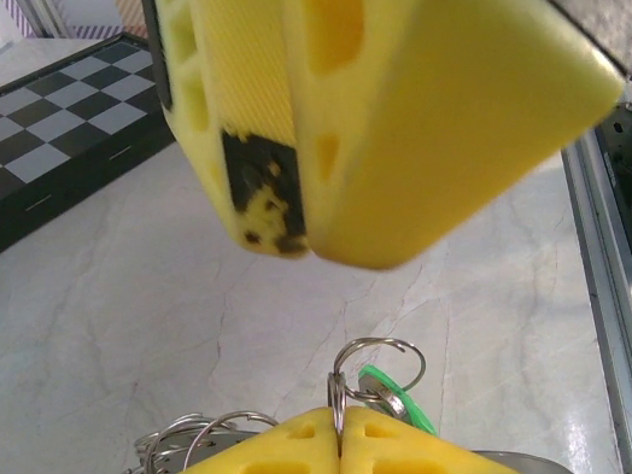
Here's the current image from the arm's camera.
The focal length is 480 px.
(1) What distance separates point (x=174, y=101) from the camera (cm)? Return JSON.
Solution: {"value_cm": 9.4}
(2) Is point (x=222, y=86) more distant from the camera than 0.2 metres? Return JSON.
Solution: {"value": false}
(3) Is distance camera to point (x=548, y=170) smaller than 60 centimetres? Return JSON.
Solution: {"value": true}
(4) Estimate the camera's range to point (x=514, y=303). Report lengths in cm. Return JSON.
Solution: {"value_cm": 30.8}
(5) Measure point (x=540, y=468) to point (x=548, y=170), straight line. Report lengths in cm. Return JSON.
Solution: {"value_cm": 25.6}
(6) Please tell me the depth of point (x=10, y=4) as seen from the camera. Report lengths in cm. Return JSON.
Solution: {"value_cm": 71.2}
